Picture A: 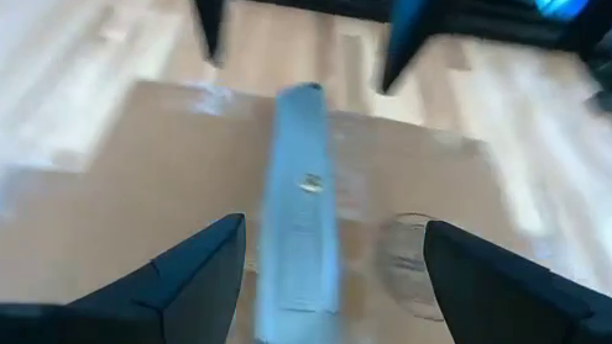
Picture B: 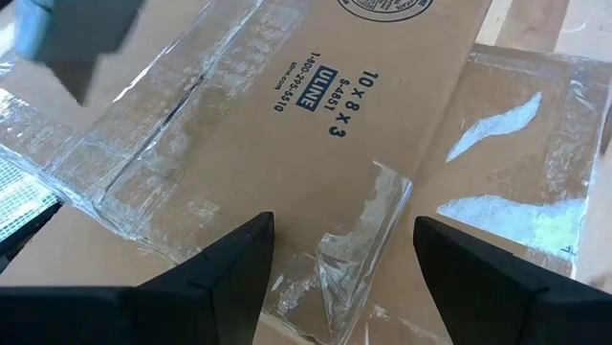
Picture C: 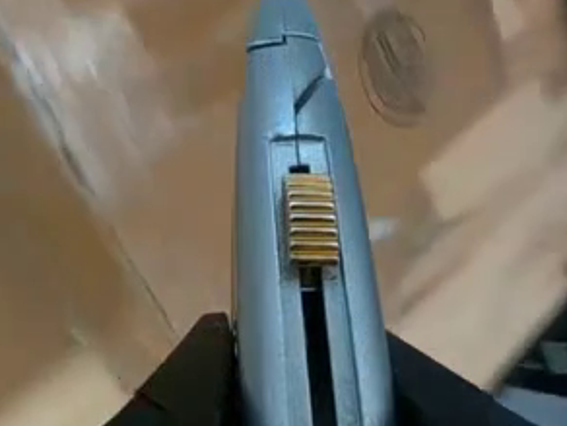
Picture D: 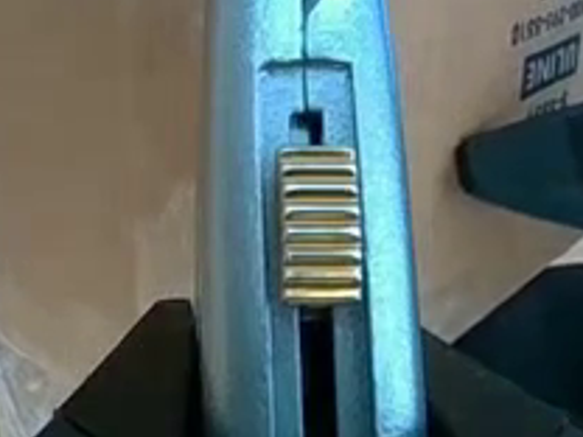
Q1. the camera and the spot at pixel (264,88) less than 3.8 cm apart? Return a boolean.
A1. False

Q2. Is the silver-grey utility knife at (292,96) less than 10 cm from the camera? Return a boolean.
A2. True

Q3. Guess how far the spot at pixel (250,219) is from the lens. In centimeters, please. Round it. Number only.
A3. 8

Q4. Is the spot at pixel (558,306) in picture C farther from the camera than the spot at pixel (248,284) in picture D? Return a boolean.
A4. True

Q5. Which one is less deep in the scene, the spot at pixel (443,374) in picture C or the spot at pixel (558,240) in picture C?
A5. spot at pixel (443,374) in picture C

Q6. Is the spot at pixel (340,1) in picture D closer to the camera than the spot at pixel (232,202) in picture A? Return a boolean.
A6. True

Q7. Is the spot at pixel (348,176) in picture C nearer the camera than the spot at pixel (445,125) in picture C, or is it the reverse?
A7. spot at pixel (348,176) in picture C

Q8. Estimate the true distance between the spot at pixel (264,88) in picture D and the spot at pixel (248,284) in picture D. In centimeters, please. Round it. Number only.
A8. 2

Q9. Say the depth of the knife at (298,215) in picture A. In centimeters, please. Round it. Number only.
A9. 16

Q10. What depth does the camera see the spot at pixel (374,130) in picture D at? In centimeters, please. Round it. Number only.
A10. 8

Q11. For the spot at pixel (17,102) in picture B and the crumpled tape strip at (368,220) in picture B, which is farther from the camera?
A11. spot at pixel (17,102) in picture B

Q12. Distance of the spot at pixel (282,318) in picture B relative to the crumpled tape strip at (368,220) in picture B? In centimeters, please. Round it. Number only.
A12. 4

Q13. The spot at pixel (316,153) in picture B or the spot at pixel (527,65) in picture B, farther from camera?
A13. spot at pixel (527,65) in picture B

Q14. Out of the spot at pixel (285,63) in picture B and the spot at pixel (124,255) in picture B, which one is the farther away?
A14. spot at pixel (124,255) in picture B

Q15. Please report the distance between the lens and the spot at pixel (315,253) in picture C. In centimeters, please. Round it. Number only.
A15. 8

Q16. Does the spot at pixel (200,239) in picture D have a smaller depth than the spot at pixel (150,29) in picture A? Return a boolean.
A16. True

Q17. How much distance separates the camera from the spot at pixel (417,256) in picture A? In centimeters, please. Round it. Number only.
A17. 17

